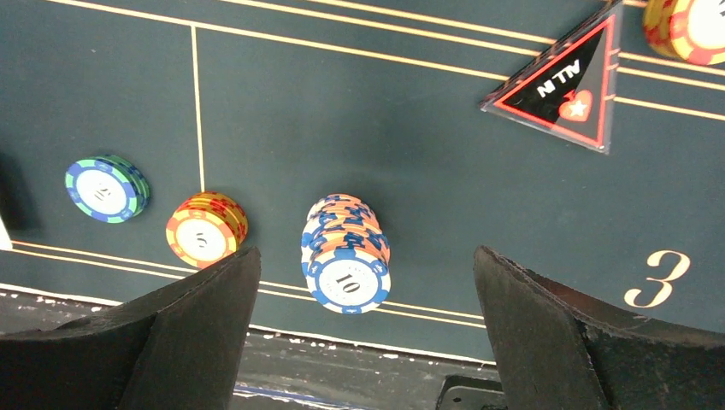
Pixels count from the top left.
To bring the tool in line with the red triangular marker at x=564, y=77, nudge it right.
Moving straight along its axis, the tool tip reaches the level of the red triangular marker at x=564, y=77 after 77 millimetres.
